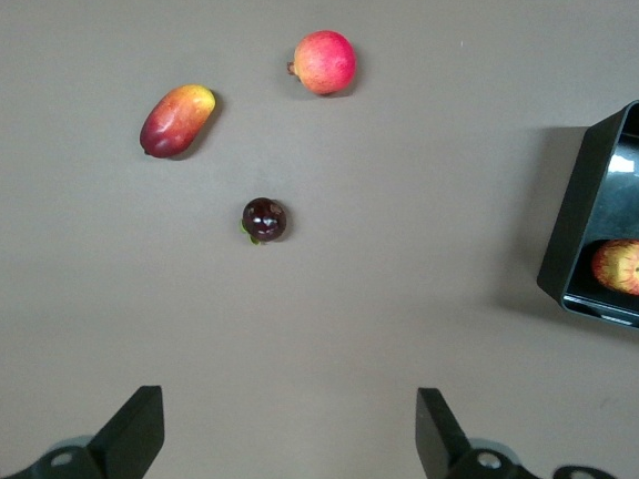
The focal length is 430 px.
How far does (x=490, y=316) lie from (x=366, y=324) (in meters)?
0.174

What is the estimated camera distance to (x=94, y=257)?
662mm

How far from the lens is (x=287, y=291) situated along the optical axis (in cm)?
63.1

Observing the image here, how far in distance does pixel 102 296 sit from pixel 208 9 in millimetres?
457

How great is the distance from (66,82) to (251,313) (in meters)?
0.445

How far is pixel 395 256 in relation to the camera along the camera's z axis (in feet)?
1.992

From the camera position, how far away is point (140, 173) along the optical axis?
0.642m

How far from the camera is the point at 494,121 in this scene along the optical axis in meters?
0.576

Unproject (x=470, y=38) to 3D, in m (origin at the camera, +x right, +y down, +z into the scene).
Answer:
(0.200, -0.266, 0.570)

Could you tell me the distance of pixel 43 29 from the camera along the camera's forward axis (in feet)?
2.098

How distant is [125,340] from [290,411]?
281 mm

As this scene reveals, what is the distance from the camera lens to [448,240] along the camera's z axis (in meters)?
0.597

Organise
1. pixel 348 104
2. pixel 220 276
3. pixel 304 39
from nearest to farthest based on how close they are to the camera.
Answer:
pixel 304 39, pixel 348 104, pixel 220 276

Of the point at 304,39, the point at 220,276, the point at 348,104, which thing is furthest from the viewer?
the point at 220,276

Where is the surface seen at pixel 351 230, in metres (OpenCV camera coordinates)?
(0.045, -0.013, 0.611)

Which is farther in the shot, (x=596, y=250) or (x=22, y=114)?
(x=22, y=114)

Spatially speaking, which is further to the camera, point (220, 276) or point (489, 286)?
point (220, 276)

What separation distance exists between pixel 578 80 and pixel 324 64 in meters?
0.332

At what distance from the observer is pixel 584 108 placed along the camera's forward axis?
0.562 metres

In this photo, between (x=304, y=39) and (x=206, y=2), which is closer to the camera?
(x=304, y=39)

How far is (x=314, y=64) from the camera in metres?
0.528

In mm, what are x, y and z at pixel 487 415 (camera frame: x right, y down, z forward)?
(242, 253, 612)

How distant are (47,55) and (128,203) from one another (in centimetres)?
25.1
